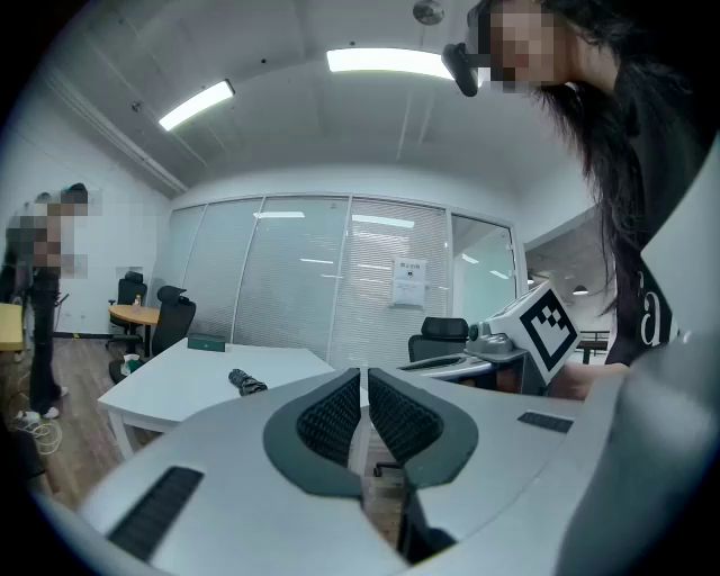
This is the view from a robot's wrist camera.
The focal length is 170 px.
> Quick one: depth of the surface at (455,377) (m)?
The camera is 0.119 m from the surface at (455,377).
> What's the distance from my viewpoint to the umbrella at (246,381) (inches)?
It's about 20.0 in away.
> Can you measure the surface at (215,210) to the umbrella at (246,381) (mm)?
Estimated: 2416 mm.
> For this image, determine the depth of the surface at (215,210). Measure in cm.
The surface at (215,210) sits about 176.7 cm away.
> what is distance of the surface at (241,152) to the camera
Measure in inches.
74.9 in or so.
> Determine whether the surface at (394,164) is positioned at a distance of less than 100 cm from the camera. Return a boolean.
false
